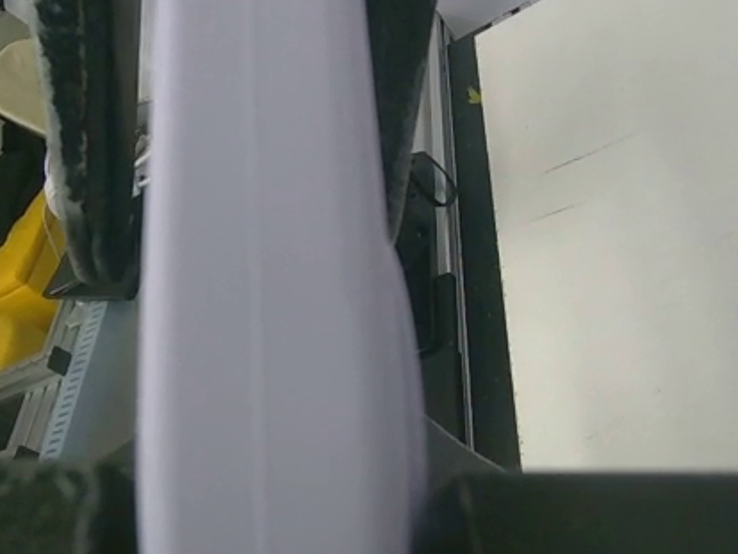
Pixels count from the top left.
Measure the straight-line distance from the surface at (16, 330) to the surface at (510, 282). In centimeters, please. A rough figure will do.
approx. 220 centimeters
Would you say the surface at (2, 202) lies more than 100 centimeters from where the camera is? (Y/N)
Y
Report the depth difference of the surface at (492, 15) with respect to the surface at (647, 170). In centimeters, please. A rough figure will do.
approx. 26 centimeters
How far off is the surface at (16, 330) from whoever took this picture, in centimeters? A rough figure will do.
approx. 226 centimeters
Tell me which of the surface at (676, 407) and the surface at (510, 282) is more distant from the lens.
the surface at (510, 282)
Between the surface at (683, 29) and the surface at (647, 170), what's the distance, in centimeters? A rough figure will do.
approx. 13 centimeters
